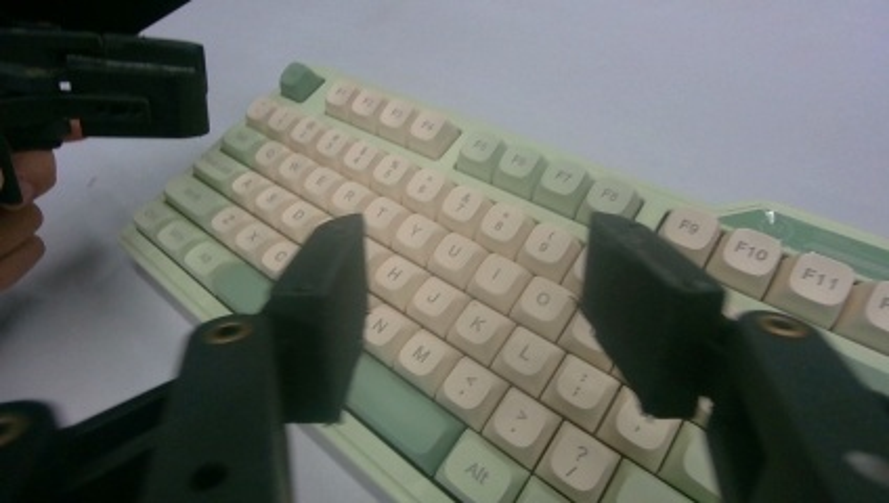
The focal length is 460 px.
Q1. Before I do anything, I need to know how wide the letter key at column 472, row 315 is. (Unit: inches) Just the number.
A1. 0.6

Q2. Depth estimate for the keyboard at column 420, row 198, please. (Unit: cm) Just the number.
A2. 18.5

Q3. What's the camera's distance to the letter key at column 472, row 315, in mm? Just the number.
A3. 155

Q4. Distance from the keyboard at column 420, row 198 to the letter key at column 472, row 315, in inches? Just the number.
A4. 2.2

